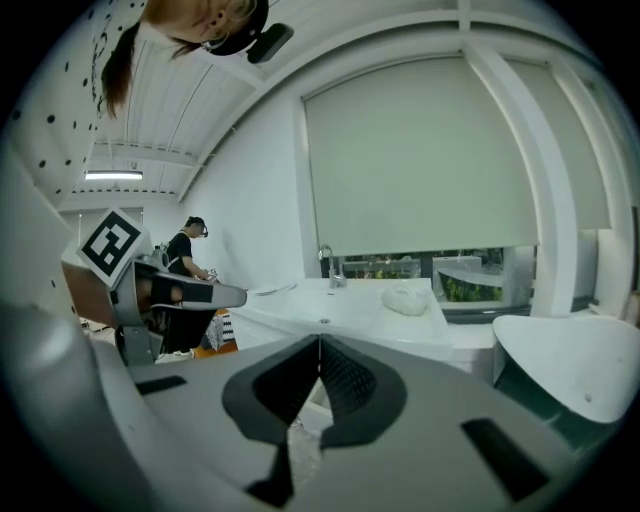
The camera sees the spot at column 246, row 208 at a depth of one hundred thirty-five centimetres.
The camera sees the spot at column 260, row 340 at a depth of sixty-three centimetres.
The camera sees the spot at column 334, row 239 at a depth of one hundred ten centimetres.
The camera sees the spot at column 224, row 264 at a depth of one hundred seventy centimetres.
The camera sees the spot at column 433, row 199 at a depth of seventy-four centimetres.
The camera sees the spot at column 380, row 141 at a depth of eighty-four centimetres.
